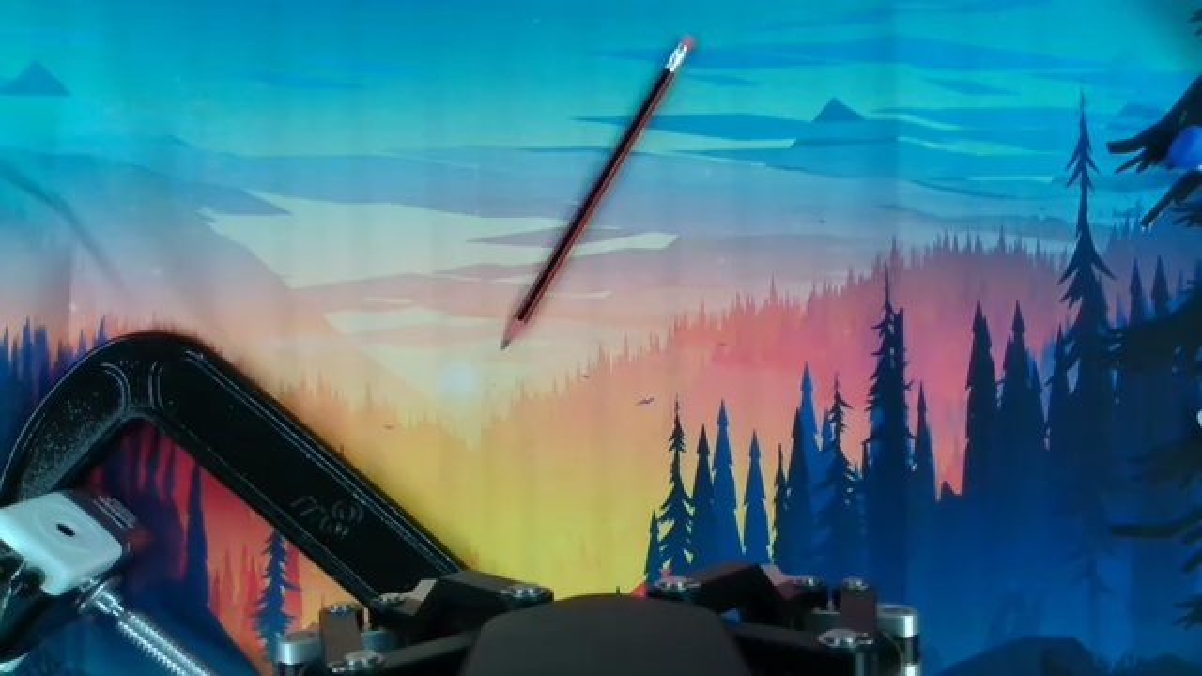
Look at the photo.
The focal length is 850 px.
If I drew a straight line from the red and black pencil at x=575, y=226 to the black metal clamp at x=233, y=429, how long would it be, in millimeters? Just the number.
201
